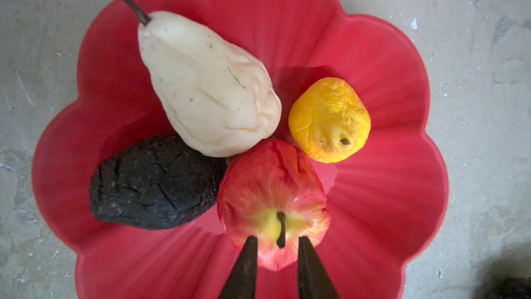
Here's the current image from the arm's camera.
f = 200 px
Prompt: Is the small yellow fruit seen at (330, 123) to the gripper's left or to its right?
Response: right

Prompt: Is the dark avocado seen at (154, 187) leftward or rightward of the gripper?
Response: left

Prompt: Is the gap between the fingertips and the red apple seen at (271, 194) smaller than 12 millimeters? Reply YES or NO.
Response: NO

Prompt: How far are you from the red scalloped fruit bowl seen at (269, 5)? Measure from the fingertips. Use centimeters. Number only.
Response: 13.3

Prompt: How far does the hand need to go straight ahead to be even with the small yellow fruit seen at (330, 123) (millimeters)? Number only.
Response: 54

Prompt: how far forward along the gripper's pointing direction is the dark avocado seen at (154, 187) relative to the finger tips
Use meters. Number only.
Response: 0.030

